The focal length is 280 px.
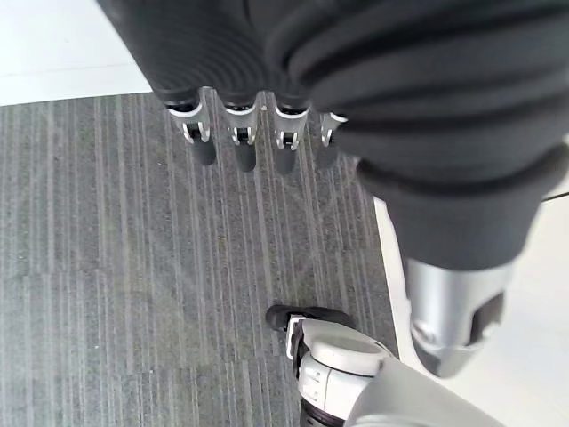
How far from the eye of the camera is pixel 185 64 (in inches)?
2.76

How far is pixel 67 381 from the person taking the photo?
0.580 metres

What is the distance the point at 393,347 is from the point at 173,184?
2.018 feet

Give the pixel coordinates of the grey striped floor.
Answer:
(133, 267)

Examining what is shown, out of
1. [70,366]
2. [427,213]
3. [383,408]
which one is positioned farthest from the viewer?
[70,366]

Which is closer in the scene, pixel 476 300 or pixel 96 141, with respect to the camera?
pixel 476 300

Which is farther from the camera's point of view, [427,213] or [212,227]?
[212,227]

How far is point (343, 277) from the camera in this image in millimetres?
635

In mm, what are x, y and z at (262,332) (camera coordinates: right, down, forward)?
(-64, 226, 610)

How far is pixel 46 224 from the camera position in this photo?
613 mm

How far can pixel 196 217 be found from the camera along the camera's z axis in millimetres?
632

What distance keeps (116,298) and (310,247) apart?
1.439ft

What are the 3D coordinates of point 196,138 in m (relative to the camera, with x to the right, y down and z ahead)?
(-0.058, -0.055, 0.168)

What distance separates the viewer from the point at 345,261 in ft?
2.099

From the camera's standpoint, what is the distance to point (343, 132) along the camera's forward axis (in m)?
0.062

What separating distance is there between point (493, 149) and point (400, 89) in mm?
18

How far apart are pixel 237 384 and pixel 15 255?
55.8 cm

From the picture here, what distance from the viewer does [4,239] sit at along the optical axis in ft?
1.983
